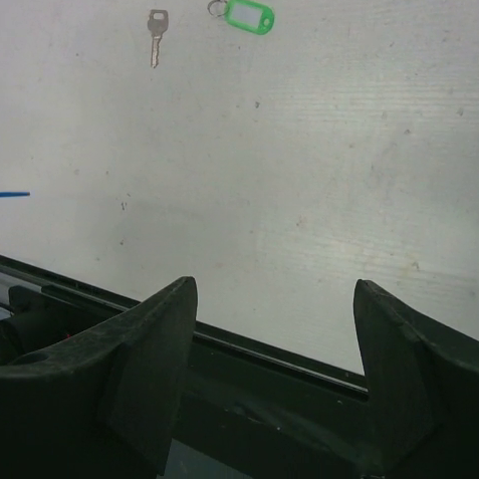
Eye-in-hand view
Distance from the jaw tips to the small silver key along the approach axis (m)? Answer in JSON. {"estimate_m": 0.322}
which way to nudge the arm for the small silver key, left or right
Answer in JSON. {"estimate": "left"}
What's the horizontal offset of the green tag from the tool tip in this view (m)? Answer in JSON. Count right as positive. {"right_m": -0.020}
How far should the end effector advance along its axis to be level with the green tag (m)? Answer in JSON. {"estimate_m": 0.275}
